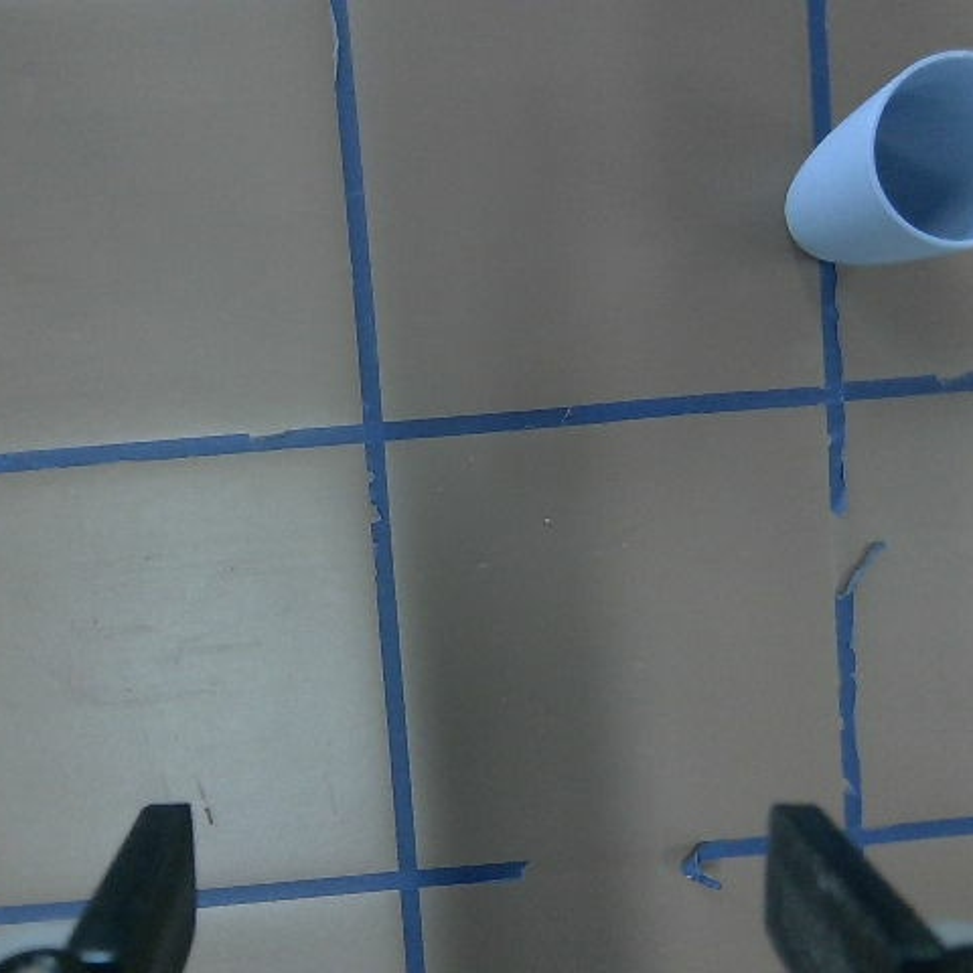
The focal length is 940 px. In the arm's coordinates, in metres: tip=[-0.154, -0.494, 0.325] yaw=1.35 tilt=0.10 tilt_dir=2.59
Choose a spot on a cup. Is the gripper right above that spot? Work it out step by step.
Cup: at (933, 167)
Spot straight below the gripper: (410, 586)
Offset right in the picture: about 0.250 m
Offset up in the picture: about 0.200 m
Picture right, in the arm's axes = (cos(yaw), sin(yaw)) = (cos(1.35), sin(1.35)) = (0.219, 0.976)
Picture up, in the arm's axes = (-sin(yaw), cos(yaw)) = (-0.976, 0.219)
Move = offset right * picture right + offset up * picture up = 0.250 * (0.219, 0.976) + 0.200 * (-0.976, 0.219) = (-0.140, 0.288) m
Goal = tip + move = (-0.154, -0.494) + (-0.140, 0.288) = (-0.294, -0.206) m
Length of the move = sqrt((-0.140)^2 + 0.288^2) = 0.320 m
Lined up (within 0.02 m)? 0.320 >= 0.02, so no
